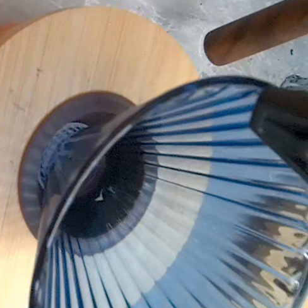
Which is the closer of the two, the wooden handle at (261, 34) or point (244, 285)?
point (244, 285)
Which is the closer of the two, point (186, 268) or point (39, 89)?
point (39, 89)
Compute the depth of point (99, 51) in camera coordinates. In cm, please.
around 15.4 centimetres
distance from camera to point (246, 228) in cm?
around 16.2 centimetres
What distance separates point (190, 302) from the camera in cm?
around 16.1 centimetres
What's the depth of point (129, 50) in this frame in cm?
around 16.2 centimetres
